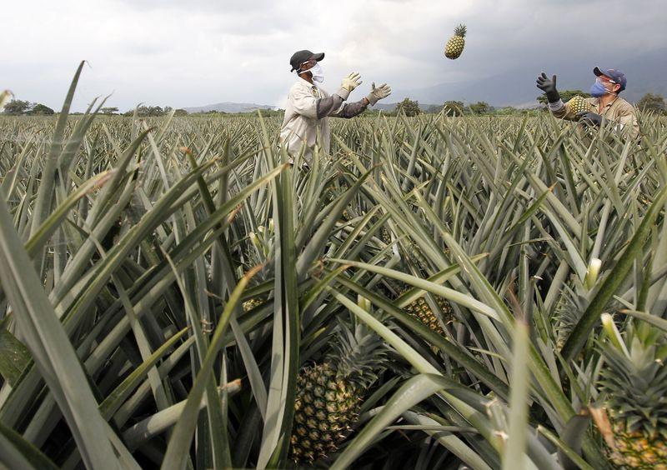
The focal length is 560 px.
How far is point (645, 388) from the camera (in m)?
0.967
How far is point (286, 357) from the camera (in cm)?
104.4
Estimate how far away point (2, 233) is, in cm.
76.5
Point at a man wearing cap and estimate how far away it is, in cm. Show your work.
Position in the image: (318, 105)
Edge pixels: (285, 147), (353, 72)
Size in the image = sqrt((353 - 285)**2 + (147 - 72)**2) = 101 px
True size ~ 78.0 cm
Depth = focal length * true size / size in the image = 560 * 78.0 / 101 = 432.5 cm
